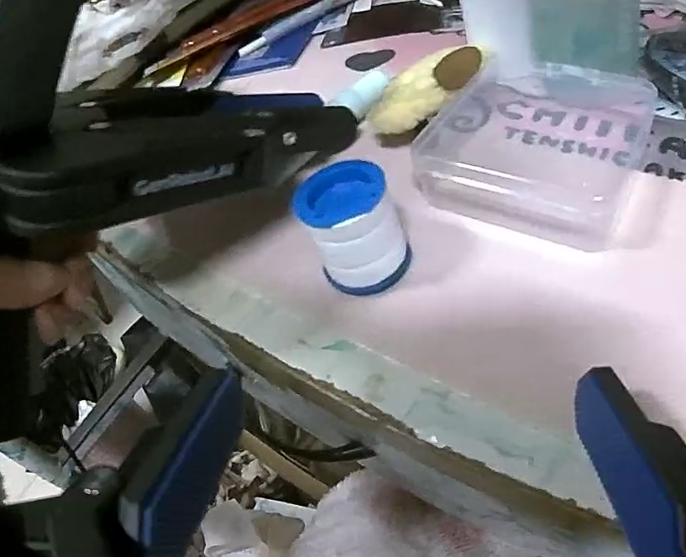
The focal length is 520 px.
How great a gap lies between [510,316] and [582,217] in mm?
47

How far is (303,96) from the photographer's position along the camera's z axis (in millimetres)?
220

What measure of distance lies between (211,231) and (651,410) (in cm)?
17.9

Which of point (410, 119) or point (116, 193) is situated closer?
point (116, 193)

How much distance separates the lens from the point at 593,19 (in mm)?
157

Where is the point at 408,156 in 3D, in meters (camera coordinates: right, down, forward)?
(0.027, -0.050, 0.207)

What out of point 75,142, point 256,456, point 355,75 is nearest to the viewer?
point 75,142

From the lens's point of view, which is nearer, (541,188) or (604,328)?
(604,328)

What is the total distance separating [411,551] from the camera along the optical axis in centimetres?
28.7

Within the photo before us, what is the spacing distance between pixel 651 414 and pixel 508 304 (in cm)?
5.5

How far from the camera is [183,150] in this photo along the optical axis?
0.136 metres

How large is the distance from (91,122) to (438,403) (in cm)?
13.4

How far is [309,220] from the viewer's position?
0.483ft

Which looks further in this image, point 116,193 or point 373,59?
point 373,59

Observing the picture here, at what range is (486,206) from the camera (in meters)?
0.176

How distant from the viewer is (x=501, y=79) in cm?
21.3

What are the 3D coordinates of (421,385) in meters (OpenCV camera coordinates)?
(0.022, 0.031, 0.143)

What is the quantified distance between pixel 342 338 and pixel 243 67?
0.229 m

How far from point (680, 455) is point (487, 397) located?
0.064 m

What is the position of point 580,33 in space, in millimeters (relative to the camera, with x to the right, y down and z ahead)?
(89, -93, 164)

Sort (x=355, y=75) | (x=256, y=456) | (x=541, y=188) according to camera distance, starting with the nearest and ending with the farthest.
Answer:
(x=541, y=188), (x=355, y=75), (x=256, y=456)

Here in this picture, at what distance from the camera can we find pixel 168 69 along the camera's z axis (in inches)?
13.33

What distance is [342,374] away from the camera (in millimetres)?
154
